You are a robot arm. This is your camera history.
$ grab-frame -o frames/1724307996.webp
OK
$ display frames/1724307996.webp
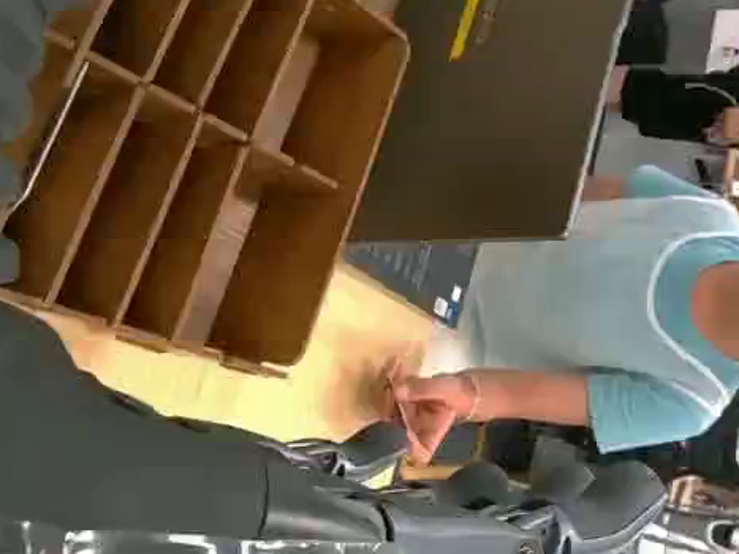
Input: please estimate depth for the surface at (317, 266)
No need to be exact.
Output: 35 centimeters
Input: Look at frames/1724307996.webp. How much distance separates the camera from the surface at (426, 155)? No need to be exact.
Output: 47 centimeters
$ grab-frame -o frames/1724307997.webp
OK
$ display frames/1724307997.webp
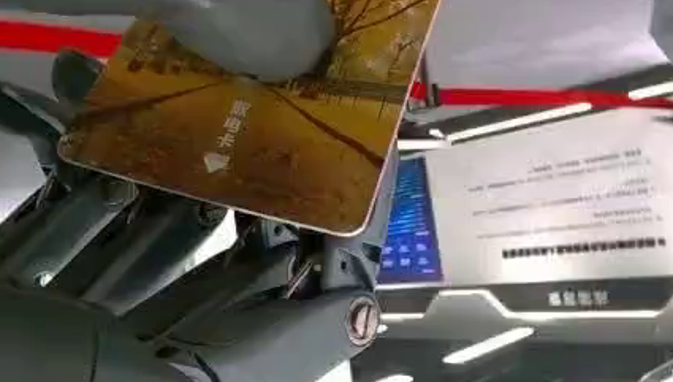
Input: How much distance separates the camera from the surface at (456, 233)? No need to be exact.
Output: 835 centimeters
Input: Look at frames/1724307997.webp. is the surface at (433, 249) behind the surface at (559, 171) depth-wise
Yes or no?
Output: yes
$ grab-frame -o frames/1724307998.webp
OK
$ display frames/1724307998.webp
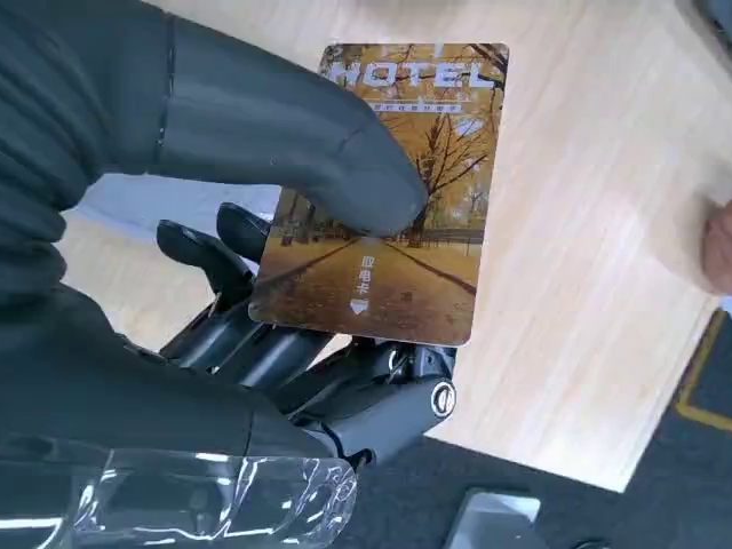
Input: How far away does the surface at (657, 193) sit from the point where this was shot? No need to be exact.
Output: 37 centimeters
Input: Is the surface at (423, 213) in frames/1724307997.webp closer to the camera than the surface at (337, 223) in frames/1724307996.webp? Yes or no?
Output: no
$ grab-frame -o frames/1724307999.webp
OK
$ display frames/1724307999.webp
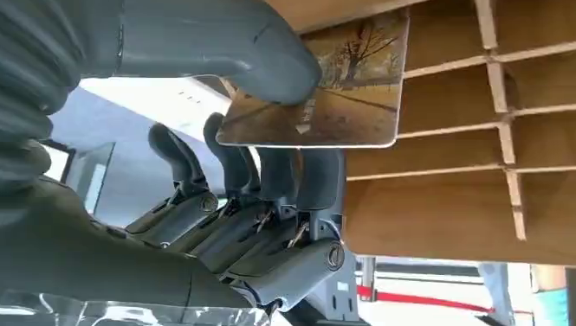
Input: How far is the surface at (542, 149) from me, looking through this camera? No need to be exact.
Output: 14 centimeters
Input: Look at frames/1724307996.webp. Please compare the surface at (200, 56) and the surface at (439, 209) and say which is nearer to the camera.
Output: the surface at (200, 56)
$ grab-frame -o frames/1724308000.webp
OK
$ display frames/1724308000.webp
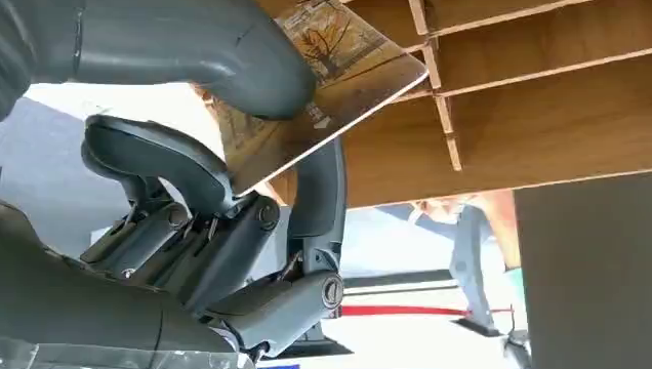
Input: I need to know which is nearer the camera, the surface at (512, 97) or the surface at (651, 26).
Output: the surface at (651, 26)
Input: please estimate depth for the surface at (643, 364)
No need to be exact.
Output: 22 centimeters
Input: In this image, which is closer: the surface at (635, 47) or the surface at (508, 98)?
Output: the surface at (635, 47)
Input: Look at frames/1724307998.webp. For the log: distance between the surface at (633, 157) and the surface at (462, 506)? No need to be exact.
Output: 128 centimeters
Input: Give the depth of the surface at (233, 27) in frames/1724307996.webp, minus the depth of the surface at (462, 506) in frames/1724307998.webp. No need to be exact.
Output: -105 centimeters
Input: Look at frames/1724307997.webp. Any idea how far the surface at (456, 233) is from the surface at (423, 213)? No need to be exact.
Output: 53 centimeters
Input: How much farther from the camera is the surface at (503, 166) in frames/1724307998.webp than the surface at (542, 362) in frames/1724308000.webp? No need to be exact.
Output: 7 centimeters
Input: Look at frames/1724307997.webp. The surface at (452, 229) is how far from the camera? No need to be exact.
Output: 840 centimeters
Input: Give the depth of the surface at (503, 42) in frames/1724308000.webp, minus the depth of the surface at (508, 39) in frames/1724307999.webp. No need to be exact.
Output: 7 centimeters
